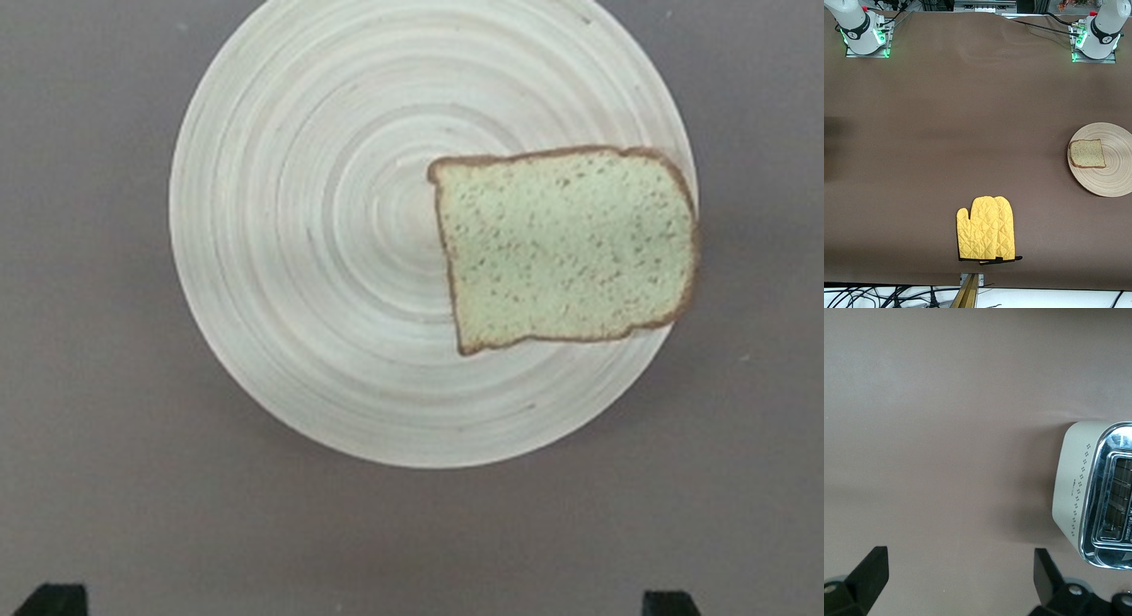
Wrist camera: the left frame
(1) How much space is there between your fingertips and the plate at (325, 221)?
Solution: roughly 40.4 centimetres
